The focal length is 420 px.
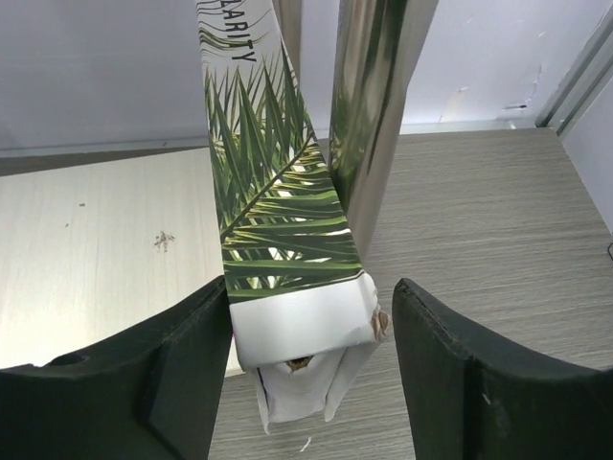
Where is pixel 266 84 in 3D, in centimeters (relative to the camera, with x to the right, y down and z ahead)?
(-1.5, -5.7, 16.3)

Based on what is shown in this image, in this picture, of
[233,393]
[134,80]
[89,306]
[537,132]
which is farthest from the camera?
[537,132]

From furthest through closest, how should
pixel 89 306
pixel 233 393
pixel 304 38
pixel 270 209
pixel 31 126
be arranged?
pixel 31 126
pixel 304 38
pixel 233 393
pixel 89 306
pixel 270 209

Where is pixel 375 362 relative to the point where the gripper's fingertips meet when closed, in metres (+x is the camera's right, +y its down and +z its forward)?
(0.055, 0.090, 0.189)

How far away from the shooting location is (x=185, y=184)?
1.148ft

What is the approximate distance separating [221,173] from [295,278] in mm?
47

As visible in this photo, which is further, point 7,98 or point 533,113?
point 533,113

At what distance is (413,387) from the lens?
11.6 cm

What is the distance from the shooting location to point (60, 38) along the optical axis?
1.214 feet

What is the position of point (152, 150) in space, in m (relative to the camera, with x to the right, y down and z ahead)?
(-0.167, -0.086, 0.457)

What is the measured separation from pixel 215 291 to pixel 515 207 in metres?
0.389

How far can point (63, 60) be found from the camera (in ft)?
1.277

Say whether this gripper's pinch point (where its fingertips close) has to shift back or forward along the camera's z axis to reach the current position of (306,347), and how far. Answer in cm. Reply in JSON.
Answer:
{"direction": "back", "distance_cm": 3.7}

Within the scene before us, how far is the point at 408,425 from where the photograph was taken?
1.029ft

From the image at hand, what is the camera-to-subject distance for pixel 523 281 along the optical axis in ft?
1.245

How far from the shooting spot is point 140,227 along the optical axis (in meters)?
0.327

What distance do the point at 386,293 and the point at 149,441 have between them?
1.024 ft

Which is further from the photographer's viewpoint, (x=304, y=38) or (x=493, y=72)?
(x=493, y=72)

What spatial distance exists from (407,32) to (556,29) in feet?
1.381

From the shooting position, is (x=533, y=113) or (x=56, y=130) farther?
(x=533, y=113)

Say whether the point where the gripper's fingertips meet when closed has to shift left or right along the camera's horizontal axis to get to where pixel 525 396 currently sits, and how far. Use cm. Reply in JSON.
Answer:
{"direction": "right", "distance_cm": 2.7}

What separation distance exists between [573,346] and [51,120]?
553 mm

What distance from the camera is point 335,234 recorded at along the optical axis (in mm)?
129

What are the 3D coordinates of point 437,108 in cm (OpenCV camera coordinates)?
(15.2, -14.1, 47.8)

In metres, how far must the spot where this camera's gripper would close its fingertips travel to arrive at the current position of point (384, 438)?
0.219

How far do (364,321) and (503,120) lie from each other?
46.9 cm

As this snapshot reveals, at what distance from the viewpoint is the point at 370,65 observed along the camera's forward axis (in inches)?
3.96
